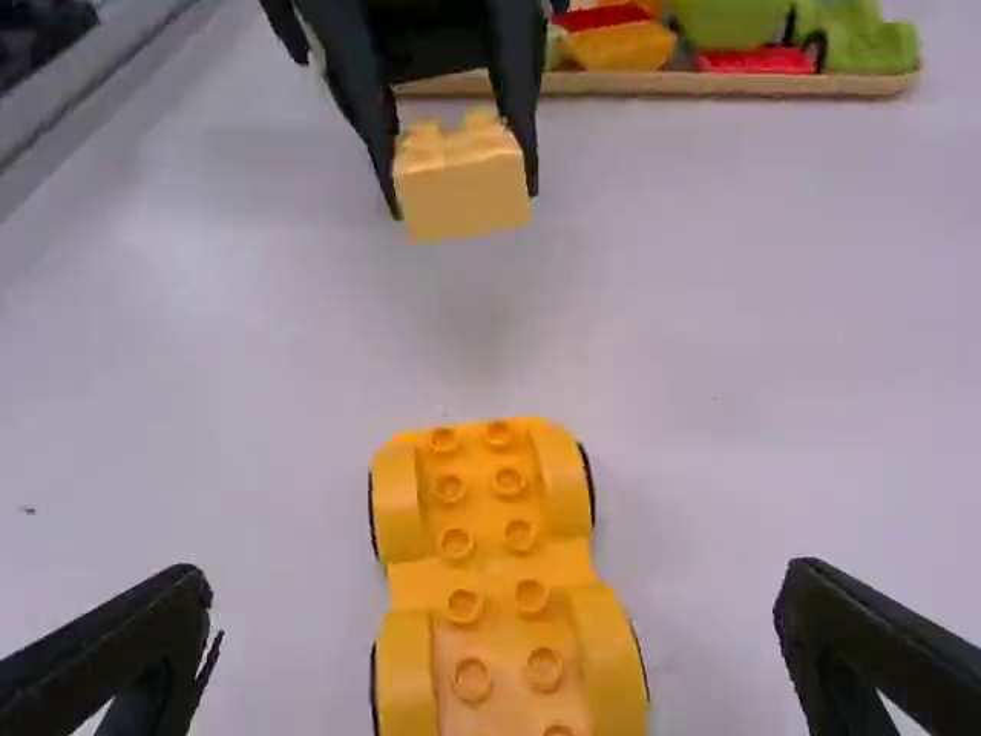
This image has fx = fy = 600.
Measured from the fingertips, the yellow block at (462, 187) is 9.6cm away.
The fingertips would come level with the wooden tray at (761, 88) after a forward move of 33.3cm.
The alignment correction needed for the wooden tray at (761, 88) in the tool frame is 16.1cm to the right and 7.2cm up.
